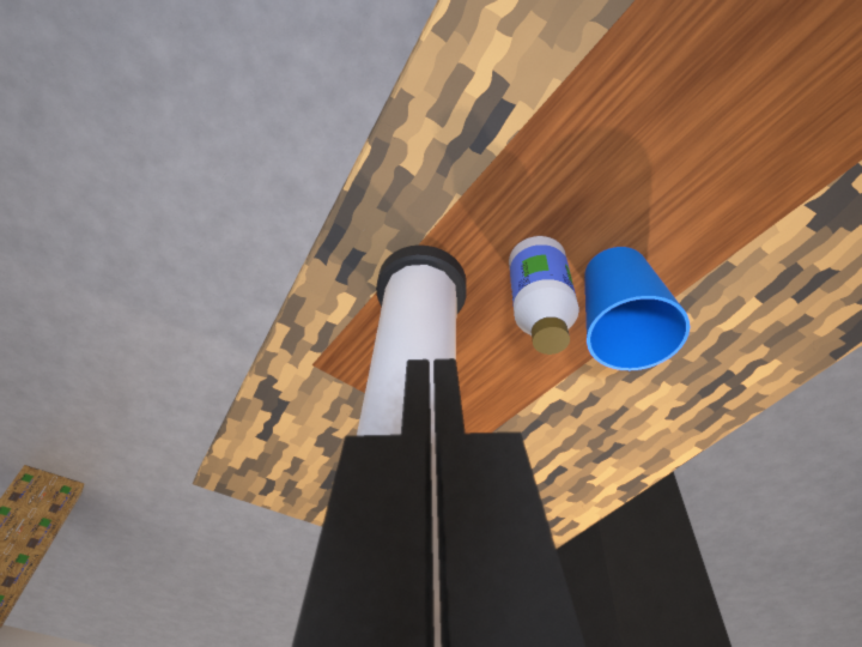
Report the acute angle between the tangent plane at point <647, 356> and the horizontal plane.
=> about 82 deg
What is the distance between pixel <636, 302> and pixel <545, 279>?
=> about 5.0 inches
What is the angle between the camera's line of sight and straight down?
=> about 40 deg
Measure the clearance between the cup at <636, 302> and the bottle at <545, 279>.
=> about 0.4 inches
